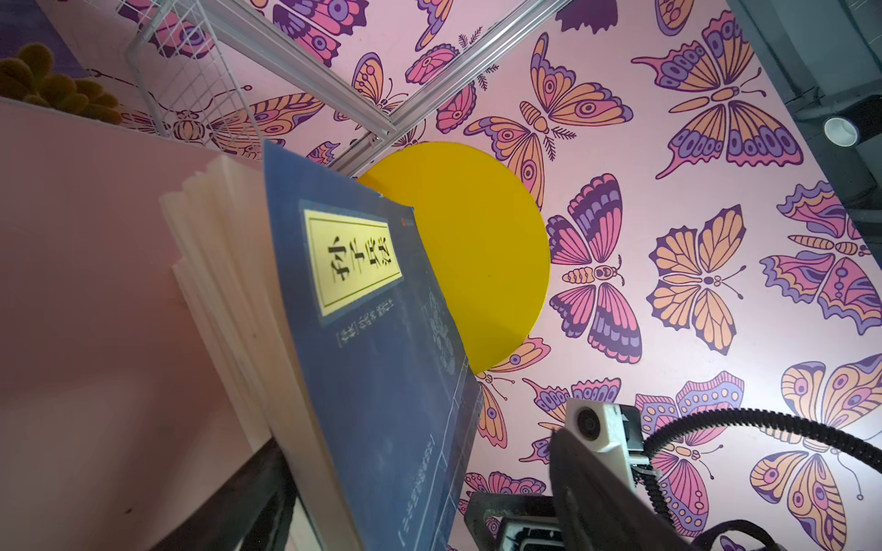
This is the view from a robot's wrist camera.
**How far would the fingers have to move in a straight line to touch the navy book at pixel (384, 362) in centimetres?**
About 3.7 centimeters.

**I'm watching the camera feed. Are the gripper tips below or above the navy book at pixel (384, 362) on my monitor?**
Below.

